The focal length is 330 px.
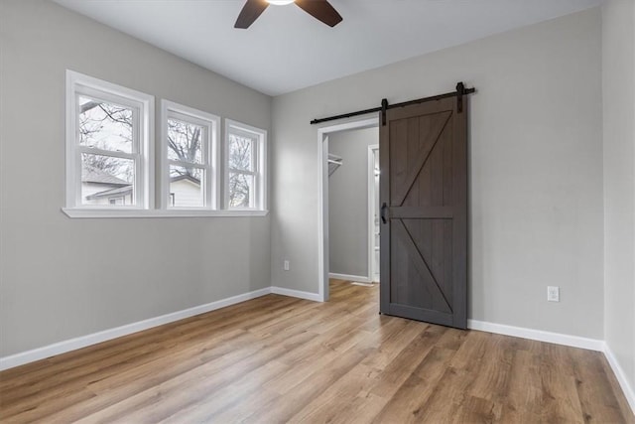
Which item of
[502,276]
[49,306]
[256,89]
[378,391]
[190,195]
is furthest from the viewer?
[256,89]

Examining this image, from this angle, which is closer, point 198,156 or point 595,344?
point 595,344

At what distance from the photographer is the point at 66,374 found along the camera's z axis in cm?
225

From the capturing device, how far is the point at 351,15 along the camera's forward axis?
2.76 meters

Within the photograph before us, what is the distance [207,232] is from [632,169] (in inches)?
142

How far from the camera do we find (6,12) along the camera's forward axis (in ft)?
7.66

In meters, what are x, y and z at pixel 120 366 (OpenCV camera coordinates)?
(-1.42, 1.11, 2.37)

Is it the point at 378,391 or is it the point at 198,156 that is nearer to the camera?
the point at 378,391

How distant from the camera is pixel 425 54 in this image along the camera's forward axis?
344cm

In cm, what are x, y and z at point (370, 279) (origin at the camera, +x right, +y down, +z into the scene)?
(85, 108, 525)

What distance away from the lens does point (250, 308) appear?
3865 mm

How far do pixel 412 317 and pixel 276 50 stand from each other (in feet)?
10.1

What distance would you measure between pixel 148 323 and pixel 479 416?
9.40 ft

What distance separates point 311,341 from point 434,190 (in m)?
1.87

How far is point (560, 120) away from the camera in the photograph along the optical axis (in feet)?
9.12

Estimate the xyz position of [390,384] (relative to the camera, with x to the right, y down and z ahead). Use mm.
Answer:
(468, 1109, 2113)

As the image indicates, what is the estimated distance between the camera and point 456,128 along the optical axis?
10.4 ft

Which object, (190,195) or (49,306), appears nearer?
(49,306)

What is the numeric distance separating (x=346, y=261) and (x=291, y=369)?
3246 millimetres

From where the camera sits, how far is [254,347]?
107 inches

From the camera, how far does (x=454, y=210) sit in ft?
10.4

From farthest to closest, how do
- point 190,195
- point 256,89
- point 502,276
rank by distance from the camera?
point 256,89 > point 190,195 > point 502,276

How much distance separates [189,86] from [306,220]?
2.09 metres
